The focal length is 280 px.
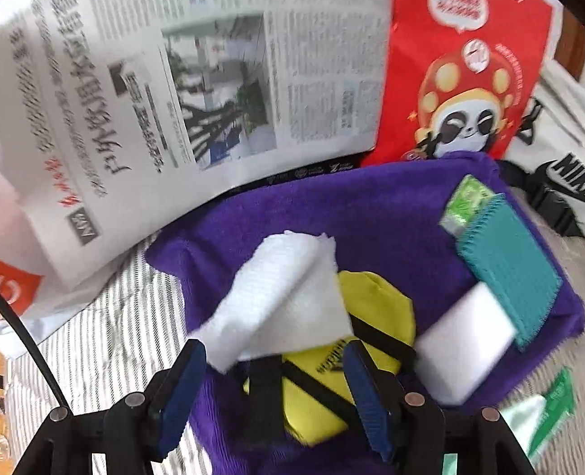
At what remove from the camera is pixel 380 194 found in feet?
0.799

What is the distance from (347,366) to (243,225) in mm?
139

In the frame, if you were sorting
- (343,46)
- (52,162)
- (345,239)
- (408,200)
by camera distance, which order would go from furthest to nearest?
(408,200), (345,239), (343,46), (52,162)

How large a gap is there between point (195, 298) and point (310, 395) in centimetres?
9.3

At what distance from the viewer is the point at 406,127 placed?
227 millimetres

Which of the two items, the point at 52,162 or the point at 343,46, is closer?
the point at 52,162

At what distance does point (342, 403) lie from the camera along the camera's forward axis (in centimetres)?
12.9

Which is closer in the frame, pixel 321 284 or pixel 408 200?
pixel 321 284

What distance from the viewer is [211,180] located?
0.191 metres

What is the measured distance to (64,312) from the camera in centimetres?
17.6

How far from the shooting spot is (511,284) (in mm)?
173

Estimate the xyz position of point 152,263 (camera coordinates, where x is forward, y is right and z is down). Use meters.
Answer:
(0.192, -0.107, 0.018)

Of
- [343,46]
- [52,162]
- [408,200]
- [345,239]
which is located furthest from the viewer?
[408,200]

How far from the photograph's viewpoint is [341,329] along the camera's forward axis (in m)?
0.154

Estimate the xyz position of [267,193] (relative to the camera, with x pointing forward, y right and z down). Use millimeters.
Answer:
(214, -19, -35)

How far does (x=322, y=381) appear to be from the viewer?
142 mm

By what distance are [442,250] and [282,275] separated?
0.526 ft

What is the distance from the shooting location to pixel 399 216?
0.243 m

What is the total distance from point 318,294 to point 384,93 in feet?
0.553

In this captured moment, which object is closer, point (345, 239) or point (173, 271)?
point (173, 271)

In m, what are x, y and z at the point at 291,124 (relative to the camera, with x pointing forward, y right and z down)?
(0.193, 0.000, -0.084)

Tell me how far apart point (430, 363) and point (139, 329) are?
0.212 m

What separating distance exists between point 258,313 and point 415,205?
190 mm
